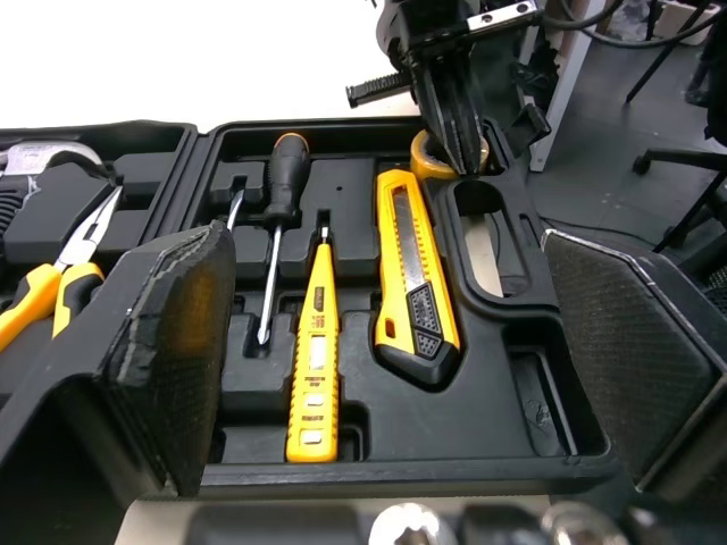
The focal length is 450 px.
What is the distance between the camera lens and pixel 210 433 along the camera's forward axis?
0.080m

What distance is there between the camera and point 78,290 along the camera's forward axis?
208mm

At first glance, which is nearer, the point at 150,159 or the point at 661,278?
the point at 661,278

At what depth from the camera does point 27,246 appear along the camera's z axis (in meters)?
0.232

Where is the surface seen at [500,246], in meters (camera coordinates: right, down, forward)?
(0.080, -0.014, 0.257)

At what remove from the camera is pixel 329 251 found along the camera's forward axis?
237 mm

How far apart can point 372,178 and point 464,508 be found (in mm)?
184

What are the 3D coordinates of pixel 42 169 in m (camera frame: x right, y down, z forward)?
(-0.202, -0.064, 0.281)

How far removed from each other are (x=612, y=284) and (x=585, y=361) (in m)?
0.017

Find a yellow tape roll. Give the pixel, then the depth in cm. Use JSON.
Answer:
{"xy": [432, 149], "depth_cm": 27.8}

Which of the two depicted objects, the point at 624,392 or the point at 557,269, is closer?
the point at 624,392

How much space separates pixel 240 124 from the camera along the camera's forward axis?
0.302 m

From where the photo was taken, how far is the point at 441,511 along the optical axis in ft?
0.543

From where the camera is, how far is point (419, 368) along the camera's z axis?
19.1cm

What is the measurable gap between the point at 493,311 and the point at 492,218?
84mm

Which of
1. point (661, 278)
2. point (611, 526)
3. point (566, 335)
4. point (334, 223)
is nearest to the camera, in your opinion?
point (661, 278)

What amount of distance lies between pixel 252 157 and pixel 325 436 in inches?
8.16

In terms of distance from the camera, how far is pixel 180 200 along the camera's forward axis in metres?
0.253
